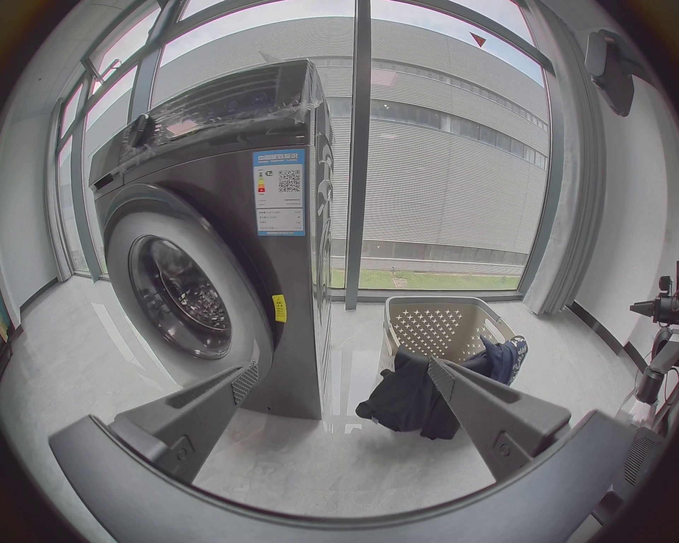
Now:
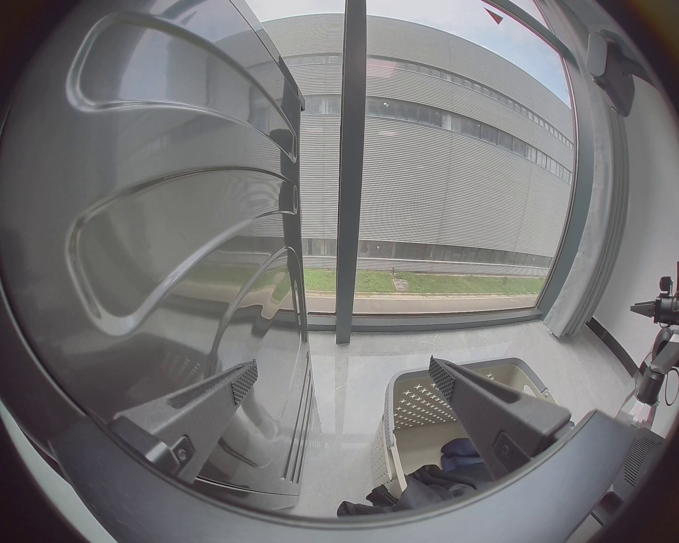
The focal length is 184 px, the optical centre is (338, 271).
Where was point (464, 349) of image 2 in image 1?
hidden
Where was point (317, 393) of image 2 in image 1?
[332, 342]
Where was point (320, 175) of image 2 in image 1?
[336, 179]
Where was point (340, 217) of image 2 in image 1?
[351, 210]
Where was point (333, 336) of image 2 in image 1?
[343, 305]
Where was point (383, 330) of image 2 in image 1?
[383, 301]
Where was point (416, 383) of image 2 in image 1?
[404, 310]
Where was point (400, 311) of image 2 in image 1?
[396, 287]
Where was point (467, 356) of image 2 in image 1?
hidden
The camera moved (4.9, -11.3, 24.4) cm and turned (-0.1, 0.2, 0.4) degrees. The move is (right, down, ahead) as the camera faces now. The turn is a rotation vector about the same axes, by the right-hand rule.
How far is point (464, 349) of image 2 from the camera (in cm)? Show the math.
Same point in image 1: hidden, so can't triangulate
Depth by eye ≈ 76.6 cm
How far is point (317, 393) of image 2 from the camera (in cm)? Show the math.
Same point in image 1: (332, 342)
Lens distortion: too large to triangulate
Depth by eye ≈ 59.6 cm
